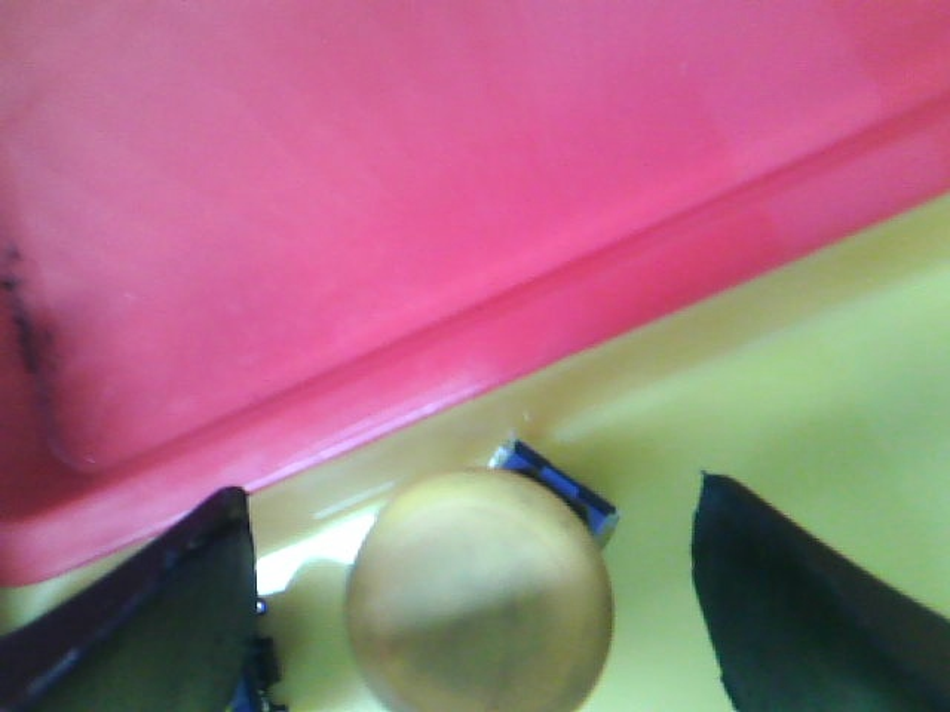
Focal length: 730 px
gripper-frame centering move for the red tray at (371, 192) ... left 3.0 cm; up 3.9 cm
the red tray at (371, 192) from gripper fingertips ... 11.0 cm
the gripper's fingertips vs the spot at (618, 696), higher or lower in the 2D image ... higher
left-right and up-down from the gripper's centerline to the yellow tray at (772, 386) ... right 6.7 cm; up 0.1 cm
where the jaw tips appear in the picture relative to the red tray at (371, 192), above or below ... below
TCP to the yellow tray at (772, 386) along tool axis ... 5.8 cm
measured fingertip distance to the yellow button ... 1.6 cm
